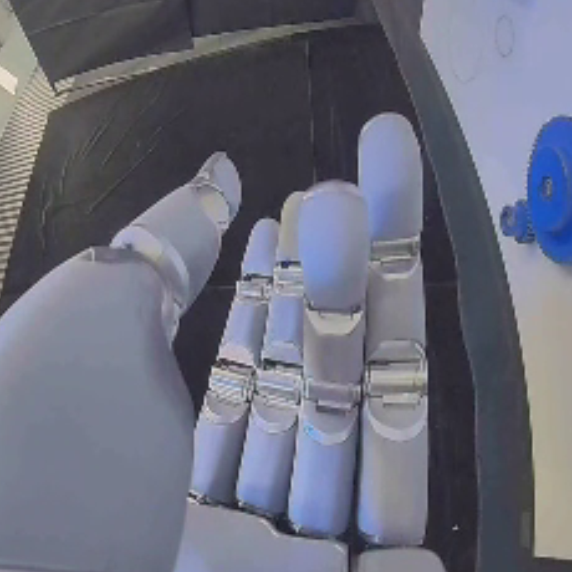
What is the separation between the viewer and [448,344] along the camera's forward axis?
2.289ft

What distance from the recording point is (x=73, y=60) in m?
0.978

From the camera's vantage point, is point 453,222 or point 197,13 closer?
point 453,222

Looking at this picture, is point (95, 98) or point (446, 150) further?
point (95, 98)

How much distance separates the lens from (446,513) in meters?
0.609

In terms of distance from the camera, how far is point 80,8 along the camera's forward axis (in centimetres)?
82.2

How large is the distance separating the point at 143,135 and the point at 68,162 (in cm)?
30.1

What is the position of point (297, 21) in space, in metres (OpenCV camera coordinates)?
(0.084, -0.721, 1.066)

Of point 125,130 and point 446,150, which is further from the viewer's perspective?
point 125,130

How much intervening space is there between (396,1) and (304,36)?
0.812 metres

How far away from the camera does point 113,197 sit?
92.0cm

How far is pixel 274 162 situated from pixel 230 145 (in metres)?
0.142

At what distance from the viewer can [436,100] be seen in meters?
0.317

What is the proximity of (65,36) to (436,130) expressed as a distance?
118.9 centimetres

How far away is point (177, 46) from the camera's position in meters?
1.033

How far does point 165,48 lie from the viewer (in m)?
1.032

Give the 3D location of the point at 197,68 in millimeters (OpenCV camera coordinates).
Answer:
(-274, -621, 1085)

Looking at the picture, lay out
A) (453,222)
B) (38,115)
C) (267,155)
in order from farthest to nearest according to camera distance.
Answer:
(38,115) → (267,155) → (453,222)

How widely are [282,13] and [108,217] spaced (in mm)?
797

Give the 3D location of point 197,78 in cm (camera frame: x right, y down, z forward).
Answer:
(-27.0, -57.7, 106.5)

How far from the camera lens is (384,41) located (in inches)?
41.50

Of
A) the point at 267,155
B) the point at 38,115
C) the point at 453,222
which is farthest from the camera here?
the point at 38,115

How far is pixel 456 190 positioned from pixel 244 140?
0.746m
